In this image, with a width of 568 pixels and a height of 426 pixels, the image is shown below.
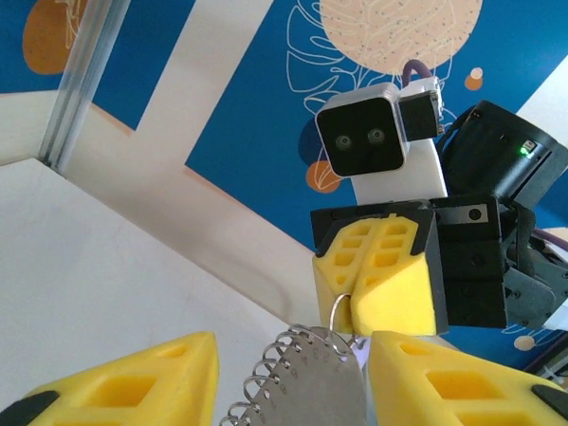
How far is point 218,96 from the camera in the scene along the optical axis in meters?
0.654

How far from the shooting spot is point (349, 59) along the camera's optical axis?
1.956 ft

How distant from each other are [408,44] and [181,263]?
531 millimetres

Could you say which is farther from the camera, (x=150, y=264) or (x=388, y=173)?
(x=150, y=264)

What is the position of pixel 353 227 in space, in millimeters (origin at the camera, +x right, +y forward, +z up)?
(35, 189, -7)

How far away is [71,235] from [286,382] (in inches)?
21.87

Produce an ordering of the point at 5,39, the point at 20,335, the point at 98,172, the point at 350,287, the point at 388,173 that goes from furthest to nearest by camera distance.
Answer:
the point at 98,172 → the point at 5,39 → the point at 20,335 → the point at 388,173 → the point at 350,287

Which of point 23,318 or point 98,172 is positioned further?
point 98,172

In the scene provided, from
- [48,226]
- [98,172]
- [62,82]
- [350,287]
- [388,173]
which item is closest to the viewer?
[350,287]

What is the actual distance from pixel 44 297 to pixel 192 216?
0.309 metres

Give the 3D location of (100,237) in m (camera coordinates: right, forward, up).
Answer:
(-0.306, 0.620, -0.041)

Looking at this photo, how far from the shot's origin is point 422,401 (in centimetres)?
6.0

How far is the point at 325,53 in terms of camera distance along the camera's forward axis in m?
0.599

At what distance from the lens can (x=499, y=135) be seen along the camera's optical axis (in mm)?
245

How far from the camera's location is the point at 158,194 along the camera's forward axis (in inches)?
29.12

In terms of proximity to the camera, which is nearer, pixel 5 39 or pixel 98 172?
pixel 5 39

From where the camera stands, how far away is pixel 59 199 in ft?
2.088

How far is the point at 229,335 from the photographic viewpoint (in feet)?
1.992

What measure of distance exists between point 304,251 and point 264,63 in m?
0.350

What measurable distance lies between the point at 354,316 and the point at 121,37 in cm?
68.9

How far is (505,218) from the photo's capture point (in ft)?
0.852

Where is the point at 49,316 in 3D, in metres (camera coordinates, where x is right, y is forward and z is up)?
(-0.293, 0.465, -0.129)

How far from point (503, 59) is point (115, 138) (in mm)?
684
